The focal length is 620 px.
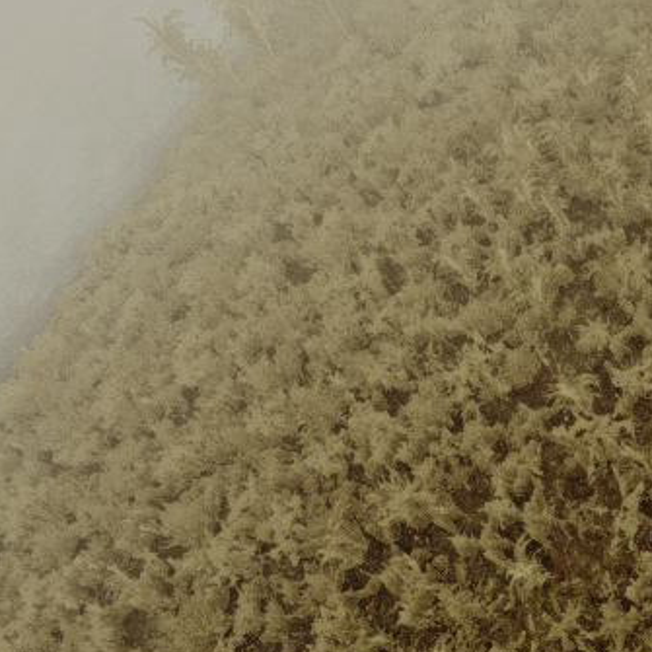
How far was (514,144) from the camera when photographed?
21.5 feet

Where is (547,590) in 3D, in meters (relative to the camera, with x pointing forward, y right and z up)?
(5.01, 1.74, -2.02)

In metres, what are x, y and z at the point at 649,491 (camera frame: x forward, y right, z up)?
(4.89, 2.55, -1.28)

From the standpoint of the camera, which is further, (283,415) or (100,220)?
(100,220)

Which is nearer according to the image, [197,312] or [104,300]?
[197,312]

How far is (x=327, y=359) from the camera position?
7.26 metres

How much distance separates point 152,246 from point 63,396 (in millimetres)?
3050

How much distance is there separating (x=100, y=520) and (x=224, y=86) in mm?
7881

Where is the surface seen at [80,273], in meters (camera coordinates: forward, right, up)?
(12.31, -4.59, 1.08)

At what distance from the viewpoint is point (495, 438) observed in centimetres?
578

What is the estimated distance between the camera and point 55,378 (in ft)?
32.5

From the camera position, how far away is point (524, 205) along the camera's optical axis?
6.51 m

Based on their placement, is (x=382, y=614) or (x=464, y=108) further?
(x=464, y=108)

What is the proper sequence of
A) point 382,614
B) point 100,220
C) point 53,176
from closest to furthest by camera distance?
point 382,614 → point 100,220 → point 53,176

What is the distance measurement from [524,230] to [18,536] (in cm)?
730

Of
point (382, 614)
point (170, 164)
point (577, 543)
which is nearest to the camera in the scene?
point (577, 543)

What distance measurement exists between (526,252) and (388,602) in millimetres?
3689

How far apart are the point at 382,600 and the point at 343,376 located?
2.08 m

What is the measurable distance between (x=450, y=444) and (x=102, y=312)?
6582 millimetres

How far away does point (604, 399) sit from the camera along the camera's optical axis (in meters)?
5.41

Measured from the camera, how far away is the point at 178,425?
333 inches

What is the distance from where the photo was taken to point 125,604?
7.25 meters

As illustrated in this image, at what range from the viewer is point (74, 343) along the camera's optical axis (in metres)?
10.5
